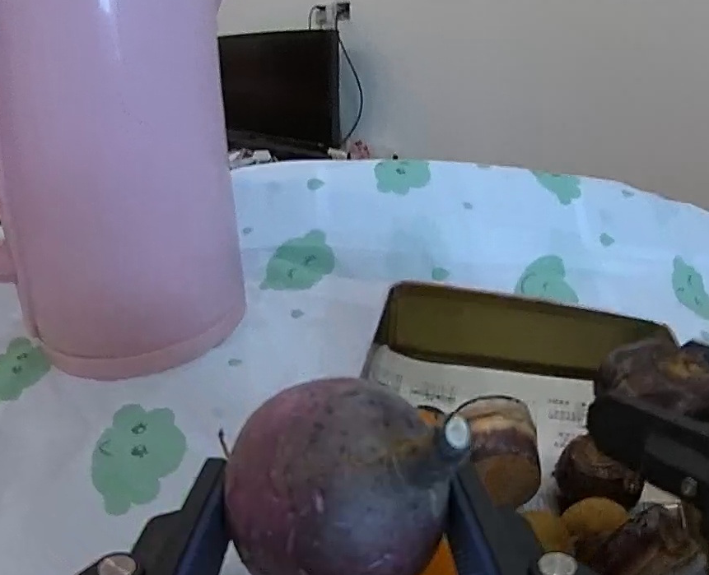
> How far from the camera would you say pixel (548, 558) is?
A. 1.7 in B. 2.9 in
B
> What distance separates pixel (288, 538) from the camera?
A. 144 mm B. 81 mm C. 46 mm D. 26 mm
B
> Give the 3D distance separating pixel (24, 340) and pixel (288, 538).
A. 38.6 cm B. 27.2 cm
B
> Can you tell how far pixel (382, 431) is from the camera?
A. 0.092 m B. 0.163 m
A
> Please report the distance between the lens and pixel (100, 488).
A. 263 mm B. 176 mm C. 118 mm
B
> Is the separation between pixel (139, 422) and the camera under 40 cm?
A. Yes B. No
A
